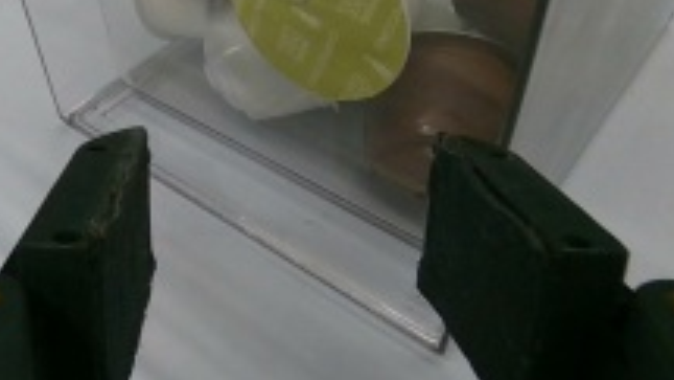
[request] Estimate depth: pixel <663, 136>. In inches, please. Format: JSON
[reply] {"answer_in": 9.8}
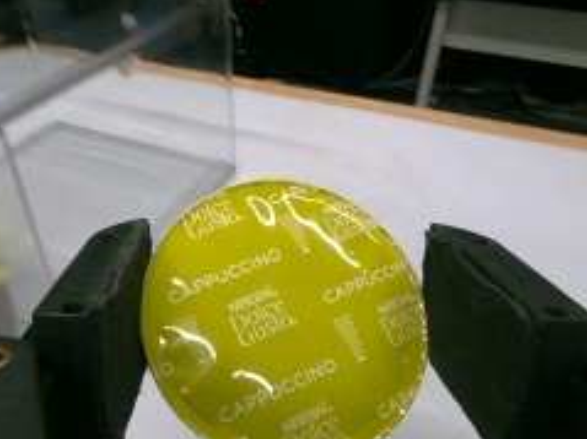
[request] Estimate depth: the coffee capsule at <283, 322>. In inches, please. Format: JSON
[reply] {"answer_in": 3.3}
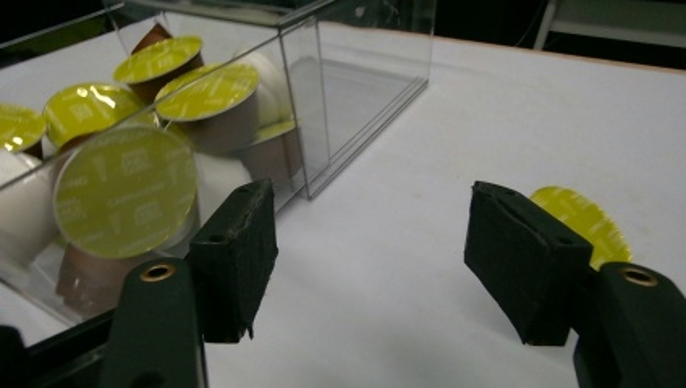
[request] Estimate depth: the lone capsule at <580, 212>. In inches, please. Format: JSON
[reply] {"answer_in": 6.4}
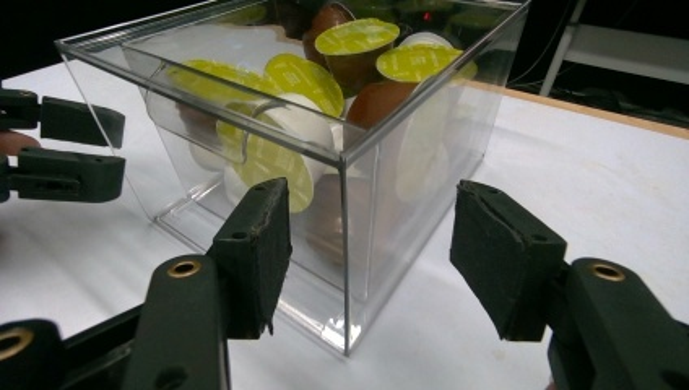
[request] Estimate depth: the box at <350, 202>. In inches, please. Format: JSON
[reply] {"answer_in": 3.8}
